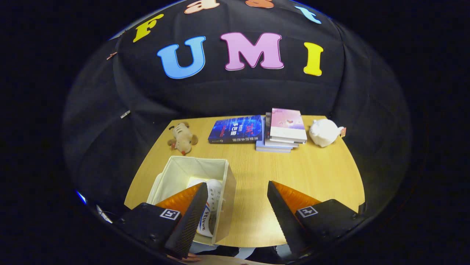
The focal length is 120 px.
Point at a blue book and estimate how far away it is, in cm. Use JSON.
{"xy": [236, 129], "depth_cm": 59.7}
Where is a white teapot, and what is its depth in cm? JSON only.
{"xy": [324, 132], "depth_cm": 45.7}
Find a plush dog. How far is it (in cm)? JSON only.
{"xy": [182, 138], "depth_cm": 58.9}
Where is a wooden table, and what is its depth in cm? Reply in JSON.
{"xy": [304, 172], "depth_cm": 42.1}
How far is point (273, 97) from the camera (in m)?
0.77
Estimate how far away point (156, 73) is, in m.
0.61
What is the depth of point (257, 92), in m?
0.75
